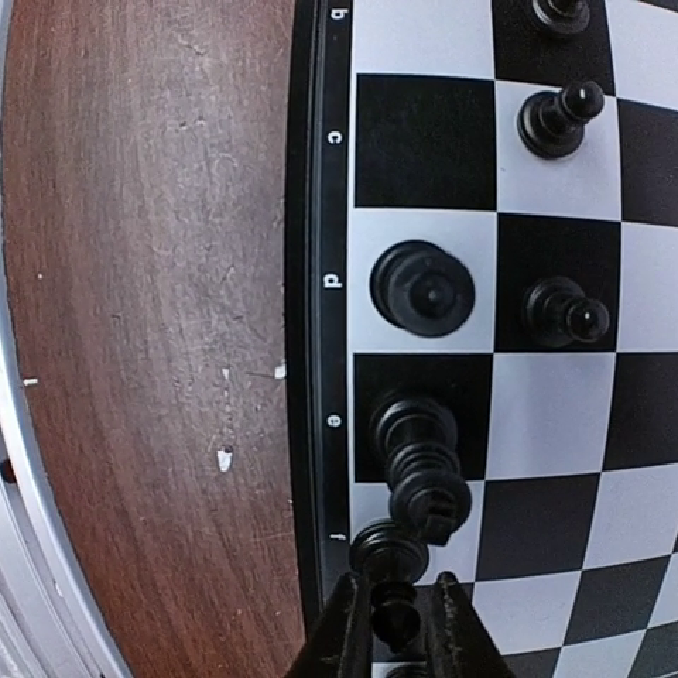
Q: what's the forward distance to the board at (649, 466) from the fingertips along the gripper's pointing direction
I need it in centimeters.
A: 2.7 centimetres
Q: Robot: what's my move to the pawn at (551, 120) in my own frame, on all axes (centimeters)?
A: right: 3.1 centimetres, then up: 9.2 centimetres, then forward: 3.7 centimetres
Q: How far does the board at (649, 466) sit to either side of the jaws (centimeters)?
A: right: 6.7 centimetres
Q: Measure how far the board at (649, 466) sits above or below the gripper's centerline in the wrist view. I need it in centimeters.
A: up: 0.9 centimetres
